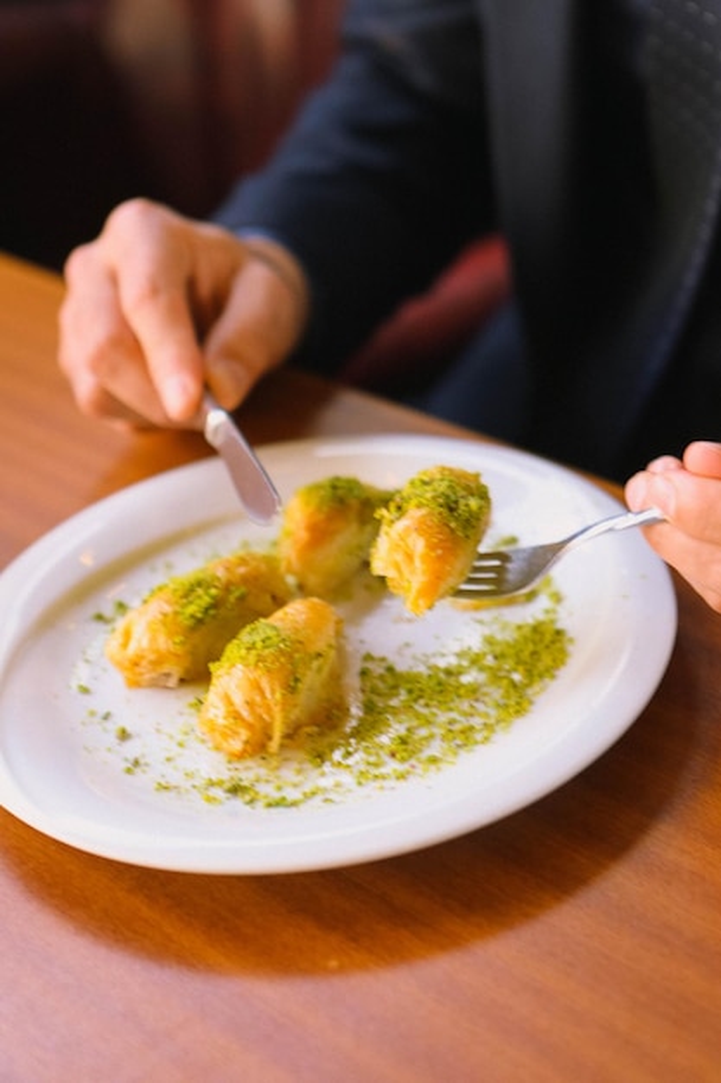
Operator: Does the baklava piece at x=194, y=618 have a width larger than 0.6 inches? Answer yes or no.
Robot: yes
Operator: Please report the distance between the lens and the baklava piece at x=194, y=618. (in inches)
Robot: 28.8 inches
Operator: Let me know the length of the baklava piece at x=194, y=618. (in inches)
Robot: 2.8 inches
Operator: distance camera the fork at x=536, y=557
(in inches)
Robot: 29.5 inches
